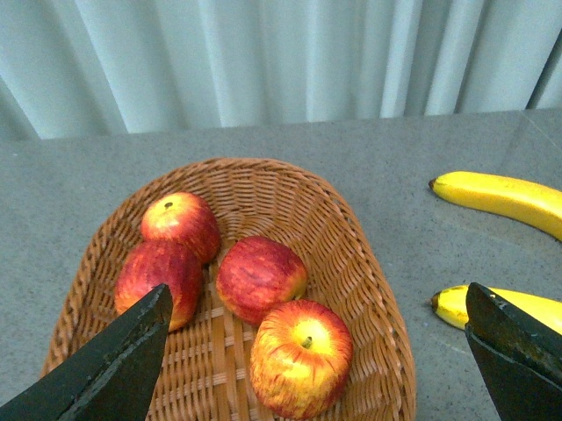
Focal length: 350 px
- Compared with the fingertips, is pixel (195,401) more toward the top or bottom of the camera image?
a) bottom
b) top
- a) bottom
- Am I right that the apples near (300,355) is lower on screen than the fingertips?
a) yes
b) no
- a) yes
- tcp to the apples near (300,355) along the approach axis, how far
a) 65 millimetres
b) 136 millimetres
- a) 65 millimetres
